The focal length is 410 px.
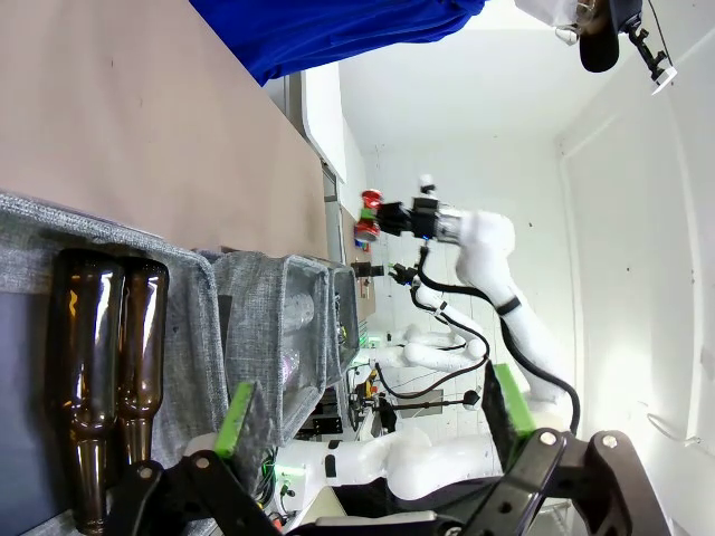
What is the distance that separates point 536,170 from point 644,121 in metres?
1.574

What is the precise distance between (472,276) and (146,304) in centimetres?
71.2

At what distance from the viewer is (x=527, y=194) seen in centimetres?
369.9

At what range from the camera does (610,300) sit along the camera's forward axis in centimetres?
291.6

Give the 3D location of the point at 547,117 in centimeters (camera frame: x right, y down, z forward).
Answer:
(164.5, -135.3, 307.6)

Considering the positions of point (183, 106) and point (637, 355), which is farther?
point (637, 355)

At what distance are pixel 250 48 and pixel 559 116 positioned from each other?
3265mm

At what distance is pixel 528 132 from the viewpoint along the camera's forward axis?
3384 mm

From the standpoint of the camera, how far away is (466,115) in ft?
10.344

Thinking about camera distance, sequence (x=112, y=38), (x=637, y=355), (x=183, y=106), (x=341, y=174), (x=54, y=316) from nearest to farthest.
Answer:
(x=54, y=316), (x=112, y=38), (x=183, y=106), (x=341, y=174), (x=637, y=355)

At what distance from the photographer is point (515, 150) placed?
369.3 cm

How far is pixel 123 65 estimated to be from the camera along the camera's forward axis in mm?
308

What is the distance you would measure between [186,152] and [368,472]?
783mm

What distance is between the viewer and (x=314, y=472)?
34.61 inches

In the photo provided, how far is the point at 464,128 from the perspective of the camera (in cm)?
342.4

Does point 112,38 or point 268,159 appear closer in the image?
point 112,38

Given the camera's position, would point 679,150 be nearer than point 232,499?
No

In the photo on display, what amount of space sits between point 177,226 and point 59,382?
238 mm

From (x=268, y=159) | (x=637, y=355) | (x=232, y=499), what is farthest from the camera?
(x=637, y=355)

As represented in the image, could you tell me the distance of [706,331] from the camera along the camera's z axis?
1701 millimetres

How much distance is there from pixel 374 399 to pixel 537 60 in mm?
2543

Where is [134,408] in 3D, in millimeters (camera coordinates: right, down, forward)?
(-161, 97, 252)

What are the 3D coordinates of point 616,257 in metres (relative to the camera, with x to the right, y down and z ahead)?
(2.045, -0.132, 2.770)
